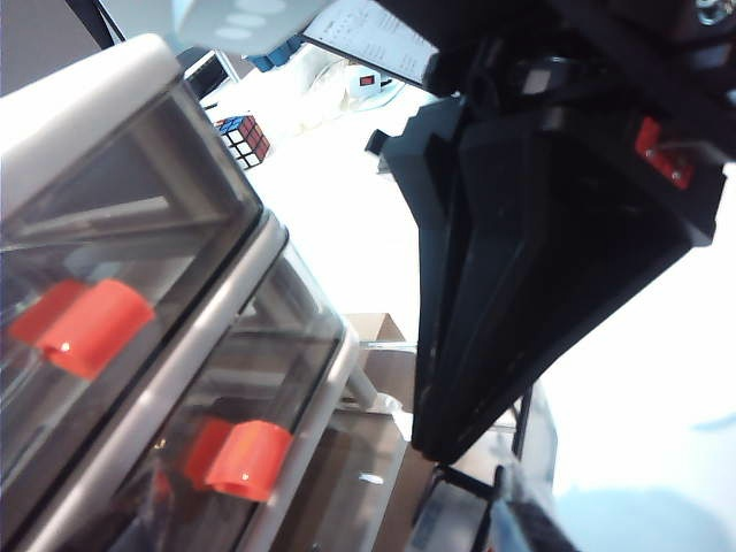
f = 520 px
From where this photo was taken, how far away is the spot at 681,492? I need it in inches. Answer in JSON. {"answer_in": 9.2}
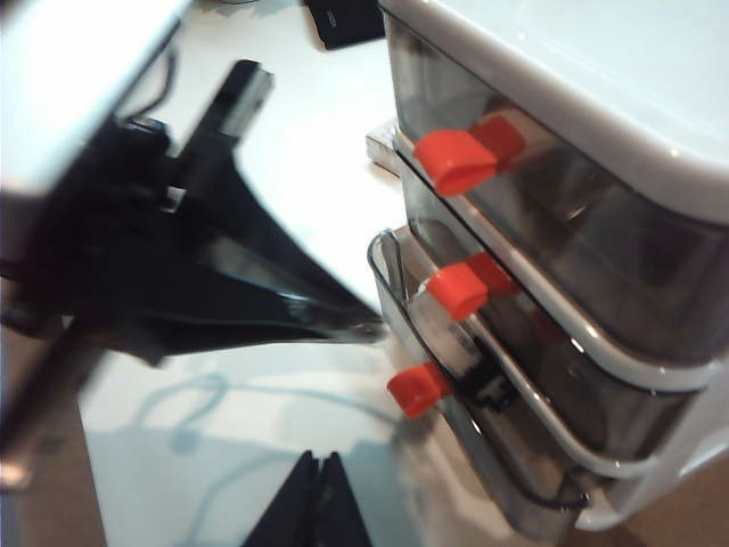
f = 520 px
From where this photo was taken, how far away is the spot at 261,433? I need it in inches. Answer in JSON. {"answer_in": 12.7}
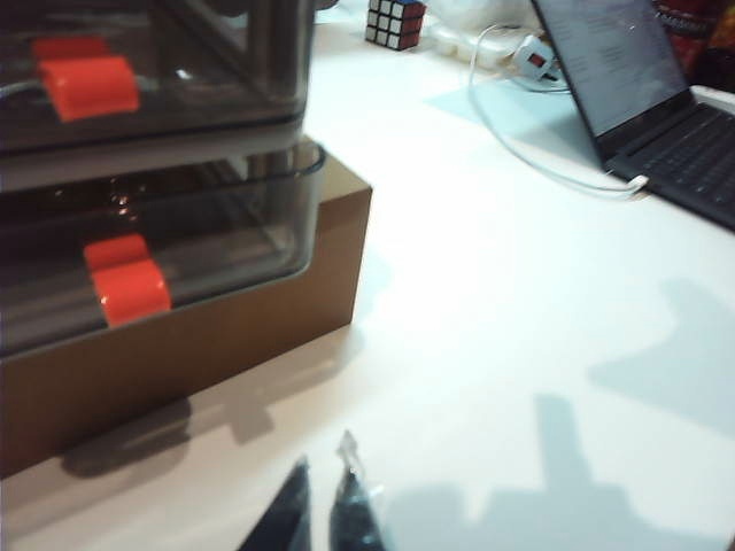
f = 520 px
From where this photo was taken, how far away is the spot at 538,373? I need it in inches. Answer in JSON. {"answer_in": 11.8}
